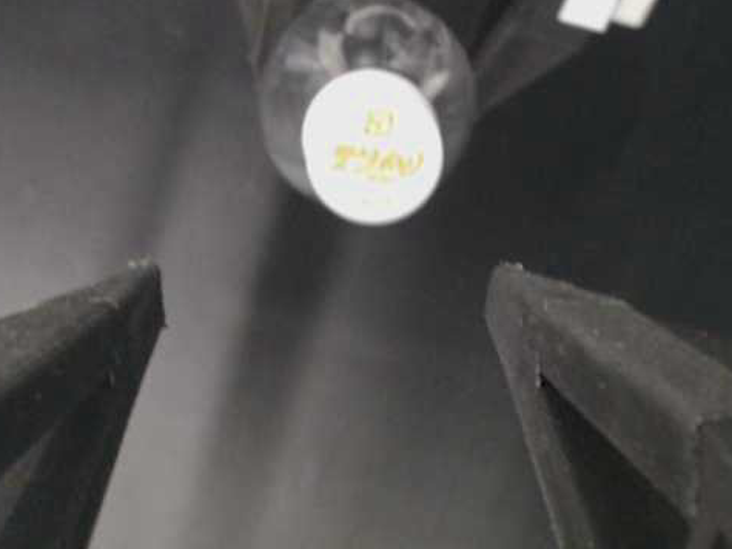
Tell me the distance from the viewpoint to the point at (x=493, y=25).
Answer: 34.0 centimetres
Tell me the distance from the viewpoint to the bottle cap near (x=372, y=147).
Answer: 22.3 centimetres
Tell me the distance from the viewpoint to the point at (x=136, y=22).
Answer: 41.2 centimetres
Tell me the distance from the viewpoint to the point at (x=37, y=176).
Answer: 42.9 centimetres
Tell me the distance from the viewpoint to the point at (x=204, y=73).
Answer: 41.8 centimetres
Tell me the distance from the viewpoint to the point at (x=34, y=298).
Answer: 44.5 centimetres
